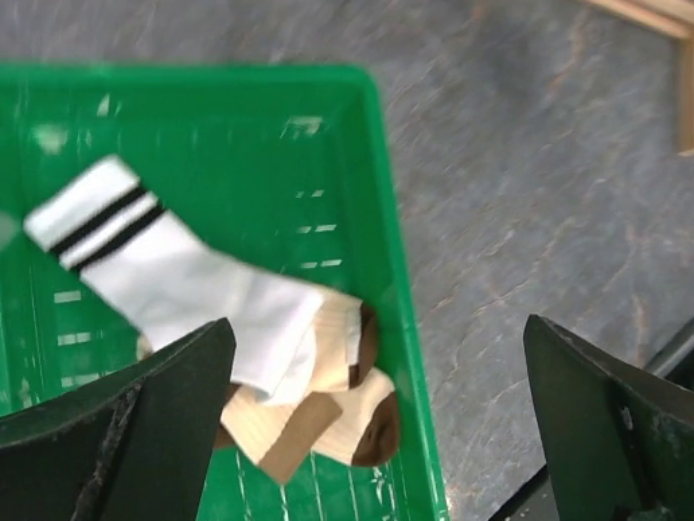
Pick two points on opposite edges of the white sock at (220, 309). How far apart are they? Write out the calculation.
True span ≈ 20.0 cm
Edge pixels: (52, 200), (312, 369)
Span in the image = √((312 - 52)² + (369 - 200)²) = 310 px
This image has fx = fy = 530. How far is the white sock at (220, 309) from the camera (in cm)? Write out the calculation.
Depth = focal length · true span / span in the image = 530 · 20.0 / 310 = 34.2 cm
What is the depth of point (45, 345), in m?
0.329
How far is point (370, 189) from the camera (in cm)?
37.4
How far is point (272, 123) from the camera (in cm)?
39.8
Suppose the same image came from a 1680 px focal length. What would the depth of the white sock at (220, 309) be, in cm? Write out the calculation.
Depth = focal length · true span / span in the image = 1680 · 20.0 / 310 = 108.4 cm
